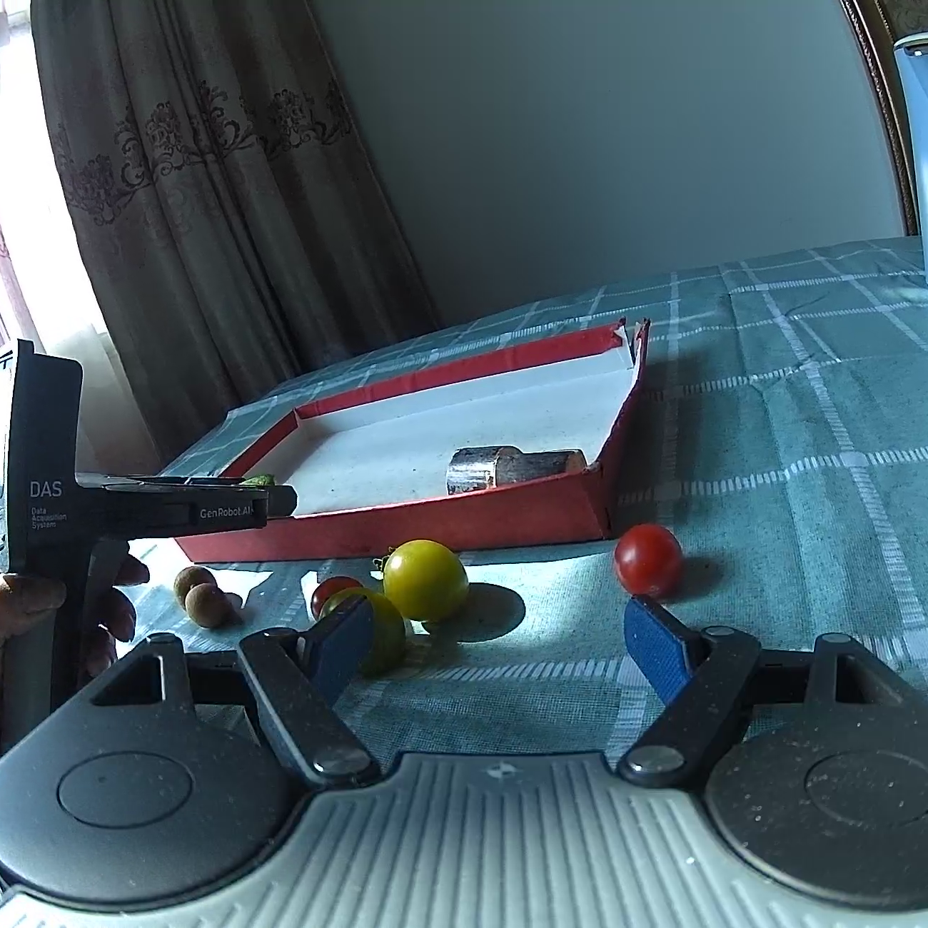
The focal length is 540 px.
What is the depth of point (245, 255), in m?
1.01
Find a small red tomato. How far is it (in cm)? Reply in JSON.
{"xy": [646, 559], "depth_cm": 17.8}
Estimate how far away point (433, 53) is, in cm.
102.7
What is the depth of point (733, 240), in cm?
98.4
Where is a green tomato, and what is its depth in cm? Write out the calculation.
Position in the image: (424, 575)
Edge pixels: (397, 548), (454, 613)
Apparent size = sqrt((454 - 397)^2 + (613 - 548)^2) = 86 px
Physical size ≈ 3.4 cm
Distance = focal length * physical size / apparent size = 540 * 3.4 / 86 = 21.3 cm
